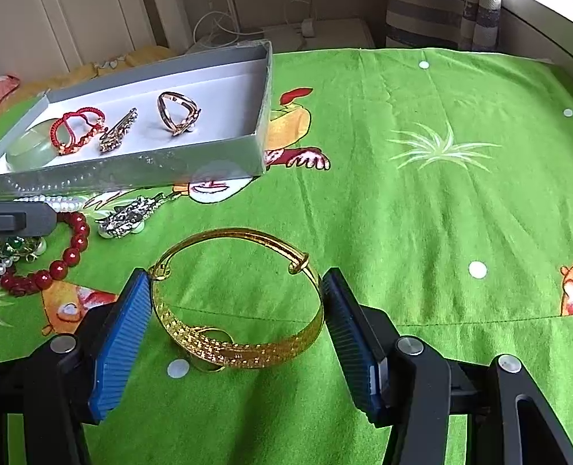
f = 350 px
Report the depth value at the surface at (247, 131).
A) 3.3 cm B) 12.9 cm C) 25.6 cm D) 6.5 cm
C
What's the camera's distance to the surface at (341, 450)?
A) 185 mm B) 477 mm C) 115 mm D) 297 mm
C
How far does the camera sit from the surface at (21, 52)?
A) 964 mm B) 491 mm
A
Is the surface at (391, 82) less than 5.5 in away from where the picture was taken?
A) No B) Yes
A
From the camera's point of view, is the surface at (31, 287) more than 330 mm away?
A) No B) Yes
A
